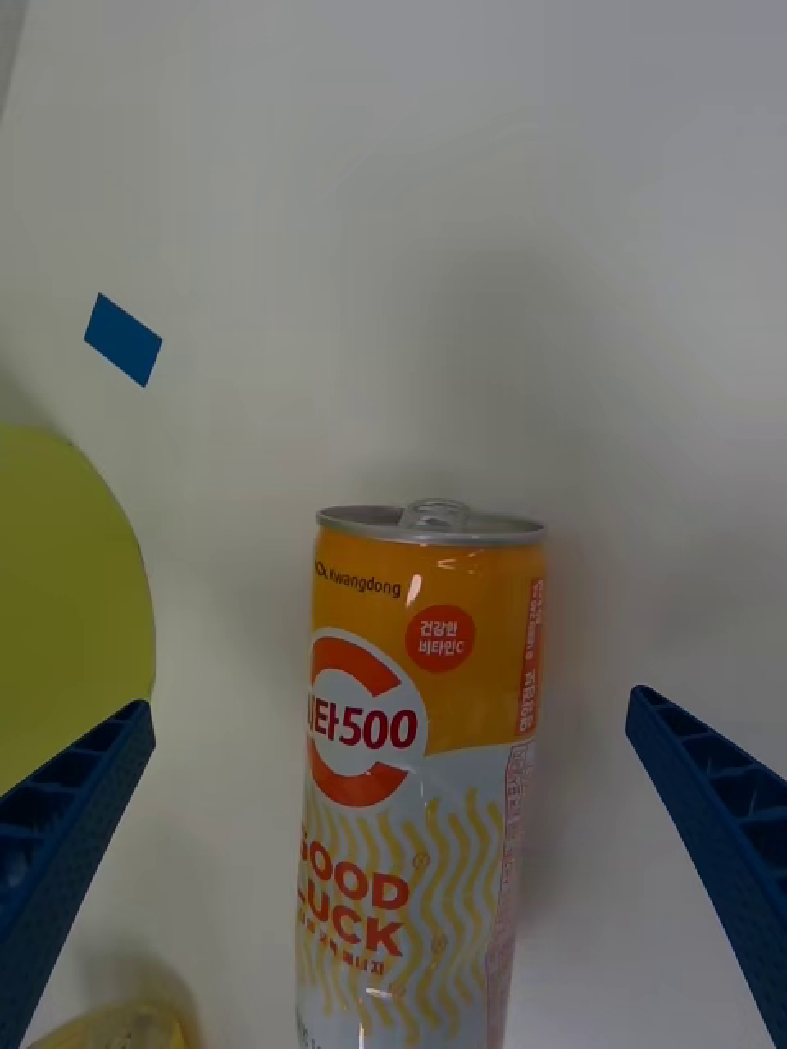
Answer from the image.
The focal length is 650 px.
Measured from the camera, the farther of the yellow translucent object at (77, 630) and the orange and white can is the yellow translucent object.
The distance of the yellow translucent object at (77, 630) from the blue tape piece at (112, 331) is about 10.6 centimetres.
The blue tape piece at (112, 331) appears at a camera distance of 22.9 centimetres.
